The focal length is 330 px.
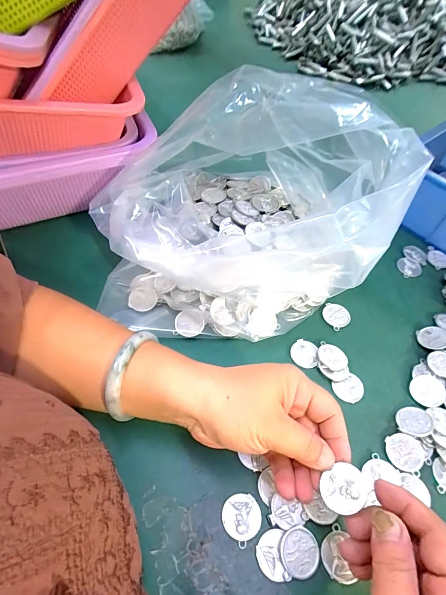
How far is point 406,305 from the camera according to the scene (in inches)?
15.19

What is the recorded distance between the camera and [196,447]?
0.917 feet

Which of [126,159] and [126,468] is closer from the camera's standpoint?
[126,468]

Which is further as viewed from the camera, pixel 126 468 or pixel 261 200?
pixel 261 200

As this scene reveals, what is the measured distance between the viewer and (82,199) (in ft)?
1.296

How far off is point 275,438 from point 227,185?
0.315 metres

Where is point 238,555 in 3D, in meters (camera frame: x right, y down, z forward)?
(0.011, 0.185, 0.239)

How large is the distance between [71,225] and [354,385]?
0.372 m

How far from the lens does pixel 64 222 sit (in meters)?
0.417

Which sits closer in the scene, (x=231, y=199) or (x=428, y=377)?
(x=428, y=377)

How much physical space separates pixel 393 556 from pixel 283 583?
95mm

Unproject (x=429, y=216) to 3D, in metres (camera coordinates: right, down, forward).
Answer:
(0.265, -0.104, 0.427)

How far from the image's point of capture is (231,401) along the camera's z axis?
21.4 centimetres

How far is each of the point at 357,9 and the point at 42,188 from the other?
82.1cm

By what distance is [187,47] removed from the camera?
0.794 meters

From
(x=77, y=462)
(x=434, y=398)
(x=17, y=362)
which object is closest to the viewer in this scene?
(x=77, y=462)

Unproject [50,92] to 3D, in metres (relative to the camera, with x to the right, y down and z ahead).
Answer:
(-0.160, -0.189, 0.308)

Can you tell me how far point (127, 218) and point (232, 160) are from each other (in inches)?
6.71

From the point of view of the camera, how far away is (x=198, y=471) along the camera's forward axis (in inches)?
10.65

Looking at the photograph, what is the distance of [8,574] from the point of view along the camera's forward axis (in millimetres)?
134

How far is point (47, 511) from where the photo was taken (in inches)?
6.27

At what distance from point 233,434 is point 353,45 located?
873 millimetres

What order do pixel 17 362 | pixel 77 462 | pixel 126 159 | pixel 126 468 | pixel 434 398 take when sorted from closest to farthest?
pixel 77 462 < pixel 17 362 < pixel 126 468 < pixel 434 398 < pixel 126 159
